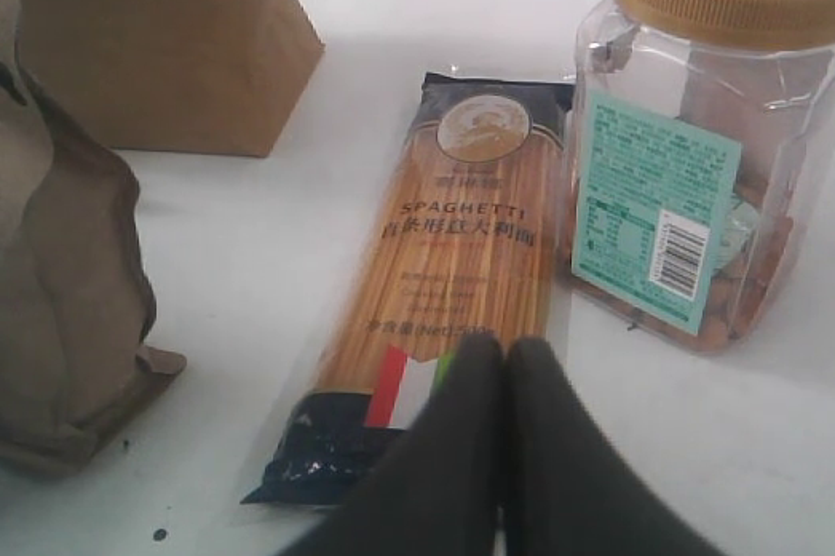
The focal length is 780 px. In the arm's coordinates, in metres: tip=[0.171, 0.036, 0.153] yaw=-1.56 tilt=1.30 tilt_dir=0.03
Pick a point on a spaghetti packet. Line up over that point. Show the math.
Spaghetti packet: pixel (451, 301)
Spot straight below the gripper: below the image
Gap right in the image ≈ -0.024 m
Gap up in the image ≈ 0.158 m
Image right, in the arm's axes = (cos(yaw), sin(yaw)) = (cos(-1.56), sin(-1.56)) = (0.011, -1.000)
Image up, in the arm's axes = (-sin(yaw), cos(yaw)) = (1.000, 0.011)
Move = gap right × image right + gap up × image up = -0.024 × (0.011, -1.000) + 0.158 × (1.000, 0.011) = (0.158, 0.026) m
Goal = tip + move = (0.171, 0.036) + (0.158, 0.026) = (0.329, 0.062) m
Length of the move = √(0.158² + 0.026²) = 0.160 m
Lined up to begin with (within 0.02 m)? 0.160 ≥ 0.02, so no
